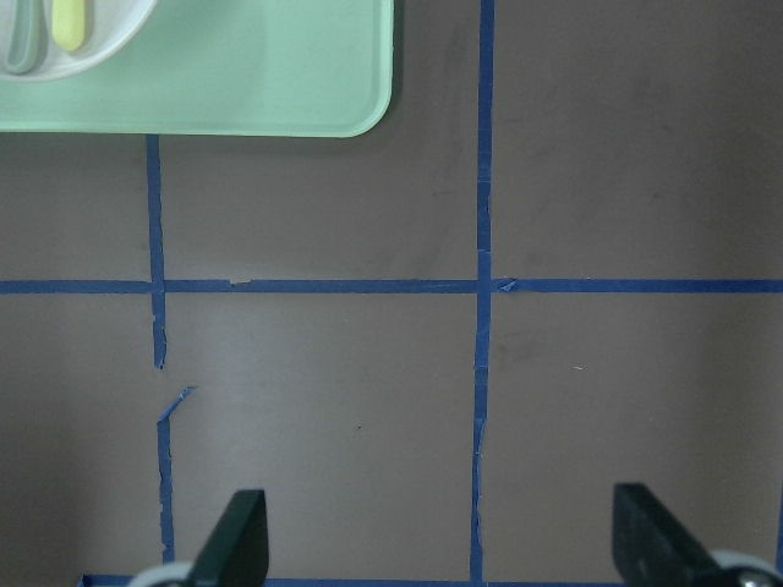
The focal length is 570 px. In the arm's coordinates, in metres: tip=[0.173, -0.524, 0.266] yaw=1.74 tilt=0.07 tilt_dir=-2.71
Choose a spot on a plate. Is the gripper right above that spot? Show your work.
Plate: pixel (115, 18)
Spot straight below the gripper: (419, 358)
Offset right in the image: about -0.211 m
Offset up in the image: about 0.248 m
Image right, in the arm's axes = (cos(yaw), sin(yaw)) = (cos(1.74), sin(1.74)) = (-0.168, 0.986)
Image up, in the arm's axes = (-sin(yaw), cos(yaw)) = (-0.986, -0.168)
Move = offset right * image right + offset up * image up = -0.211 * (-0.168, 0.986) + 0.248 * (-0.986, -0.168) = (-0.209, -0.250) m
Target = tip + move = (0.173, -0.524) + (-0.209, -0.250) = (-0.036, -0.774) m
Distance to move = sqrt((-0.209)^2 + (-0.250)^2) = 0.326 m
Lined up (within 0.02 m)? 0.326 >= 0.02, so no
